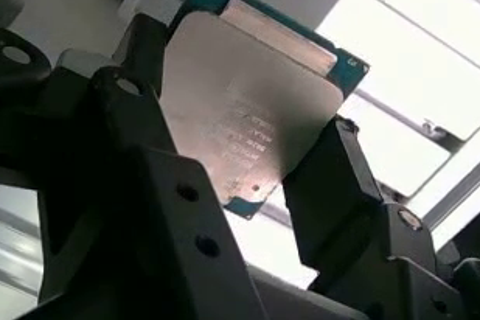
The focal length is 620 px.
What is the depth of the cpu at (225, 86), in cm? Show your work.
Physical size ≈ 4.2 cm
Edges: (166, 44), (311, 146)
Apparent size = √((311 - 166)² + (146 - 44)²) = 177 px
Distance = focal length · physical size / apparent size = 620 · 4.2 / 177 = 14.7 cm
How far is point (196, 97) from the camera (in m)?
0.140
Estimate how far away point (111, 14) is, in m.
0.257
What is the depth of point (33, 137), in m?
0.103
